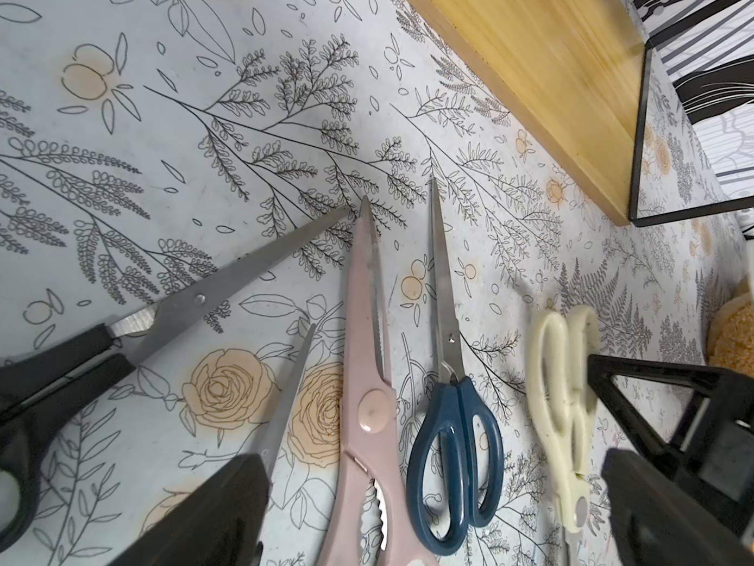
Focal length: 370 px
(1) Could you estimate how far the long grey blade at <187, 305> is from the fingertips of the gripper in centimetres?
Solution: 9.2 centimetres
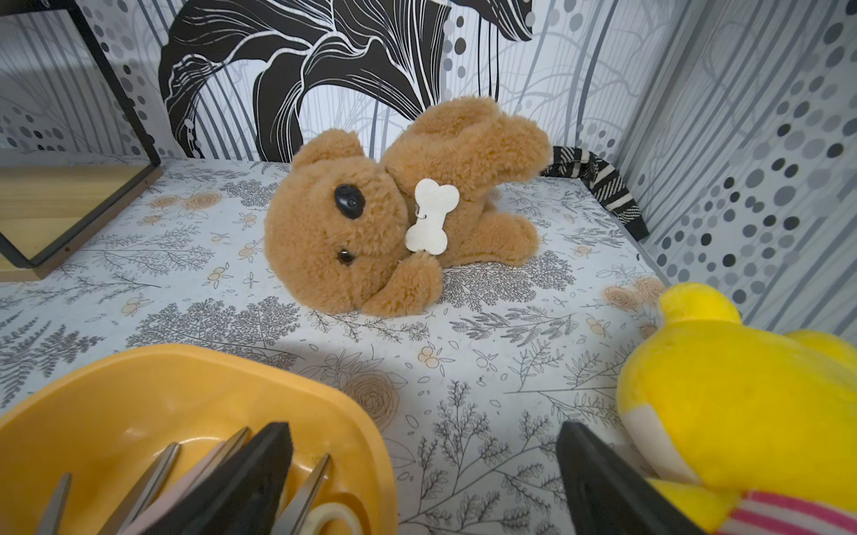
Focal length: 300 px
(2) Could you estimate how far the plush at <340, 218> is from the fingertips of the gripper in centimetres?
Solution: 12.8 centimetres
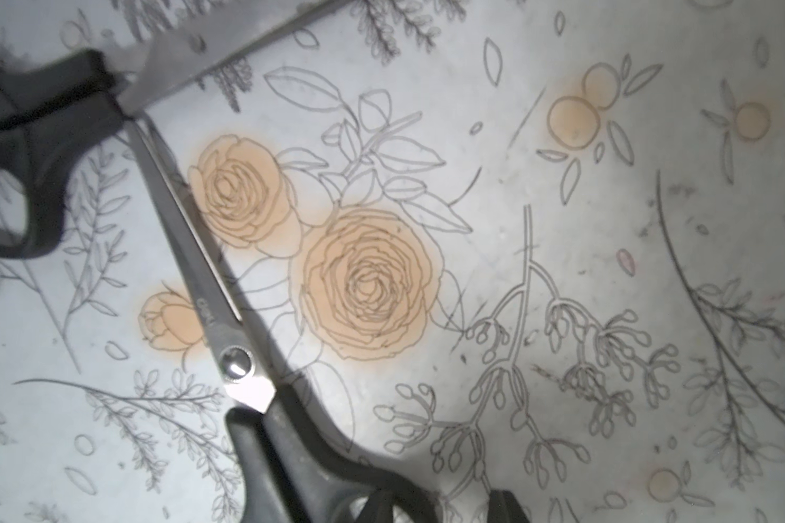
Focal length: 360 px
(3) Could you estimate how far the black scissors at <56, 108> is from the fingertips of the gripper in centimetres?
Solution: 13.8 centimetres
